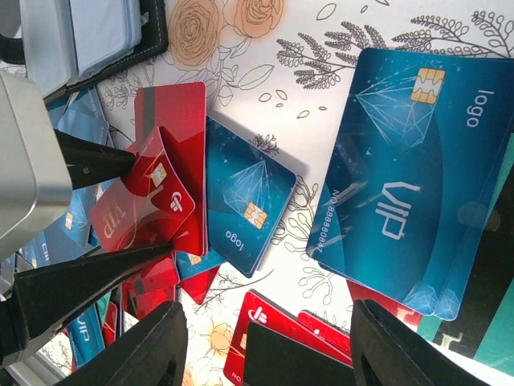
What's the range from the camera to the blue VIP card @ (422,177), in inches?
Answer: 4.7
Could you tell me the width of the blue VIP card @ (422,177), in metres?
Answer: 0.056
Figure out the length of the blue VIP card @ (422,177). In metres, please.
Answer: 0.086
